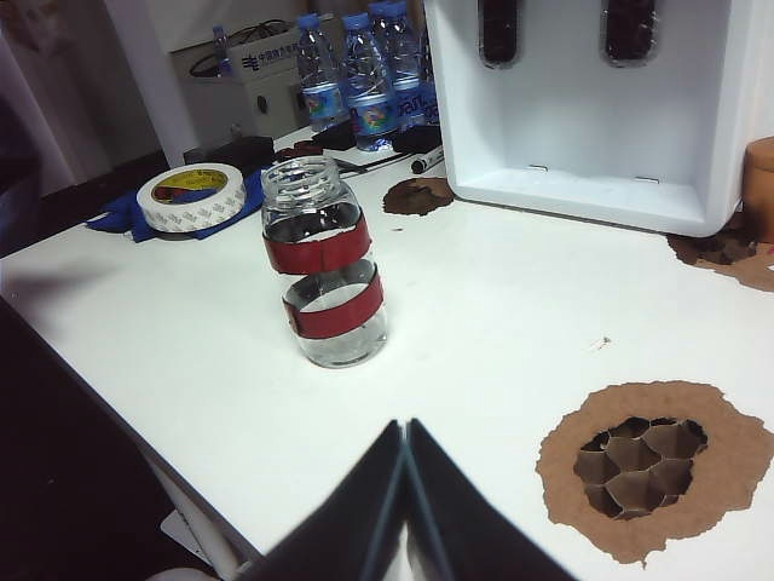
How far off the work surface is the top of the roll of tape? About 4.9 centimetres.
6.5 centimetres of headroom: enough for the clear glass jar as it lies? No.
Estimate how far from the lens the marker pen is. About 65.4 centimetres.
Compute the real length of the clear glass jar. About 13.4 centimetres.
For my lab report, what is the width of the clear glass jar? About 5.5 centimetres.
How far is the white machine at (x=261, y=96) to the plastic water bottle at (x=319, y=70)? About 109.8 centimetres.
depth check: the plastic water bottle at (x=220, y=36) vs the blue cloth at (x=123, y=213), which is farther The plastic water bottle.
